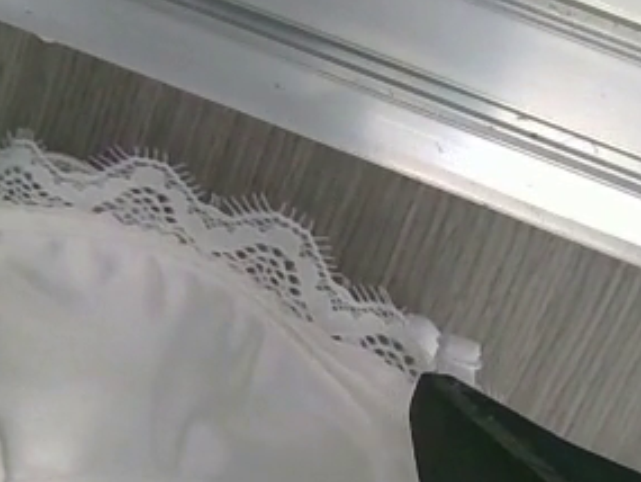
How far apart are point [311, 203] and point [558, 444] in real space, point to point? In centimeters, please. 12.3
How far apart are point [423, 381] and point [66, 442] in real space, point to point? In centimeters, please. 10.6
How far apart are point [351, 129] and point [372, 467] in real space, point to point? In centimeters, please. 8.5
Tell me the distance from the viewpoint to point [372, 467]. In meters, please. 0.209
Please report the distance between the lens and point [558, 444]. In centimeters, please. 11.3
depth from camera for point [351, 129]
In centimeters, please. 23.3
